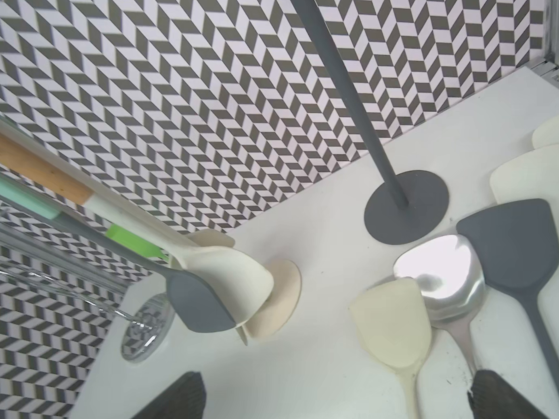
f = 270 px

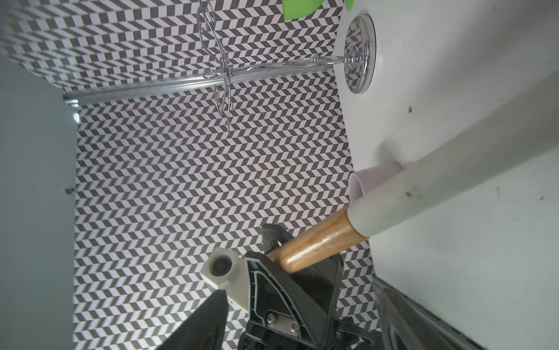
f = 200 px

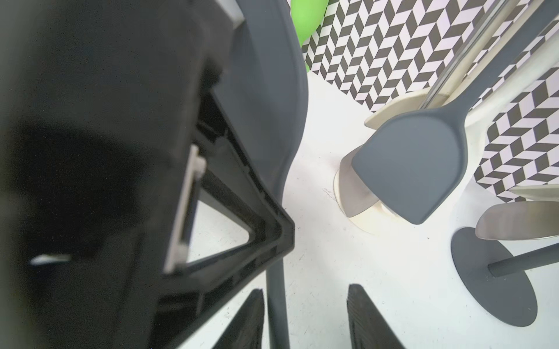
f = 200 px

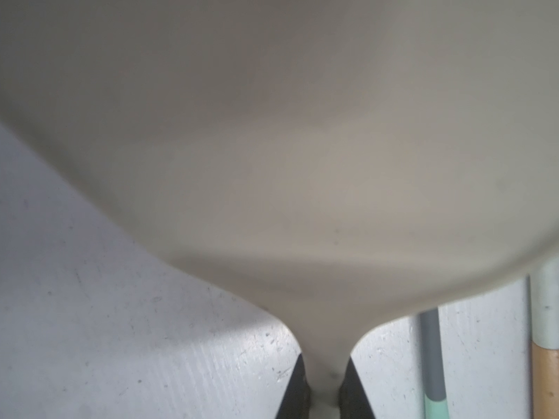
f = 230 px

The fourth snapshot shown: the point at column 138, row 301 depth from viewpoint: 0.122 meters
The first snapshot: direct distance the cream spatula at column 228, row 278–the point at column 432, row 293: 0.269 meters
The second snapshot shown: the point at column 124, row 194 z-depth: 0.629 meters
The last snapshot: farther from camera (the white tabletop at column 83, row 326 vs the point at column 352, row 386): the white tabletop at column 83, row 326
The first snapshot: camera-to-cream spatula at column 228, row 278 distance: 0.398 meters
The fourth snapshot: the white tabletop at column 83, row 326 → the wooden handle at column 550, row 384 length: 0.280 meters
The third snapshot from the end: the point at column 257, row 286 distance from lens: 0.161 meters
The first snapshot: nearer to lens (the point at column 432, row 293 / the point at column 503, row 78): the point at column 432, row 293
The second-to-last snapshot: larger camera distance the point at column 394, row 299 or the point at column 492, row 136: the point at column 492, row 136
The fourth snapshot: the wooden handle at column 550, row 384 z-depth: 0.128 meters
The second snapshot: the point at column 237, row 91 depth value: 0.683 meters
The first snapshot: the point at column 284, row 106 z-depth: 0.518 meters
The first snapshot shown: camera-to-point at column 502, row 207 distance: 0.266 meters
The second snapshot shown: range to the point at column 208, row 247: 0.619 meters
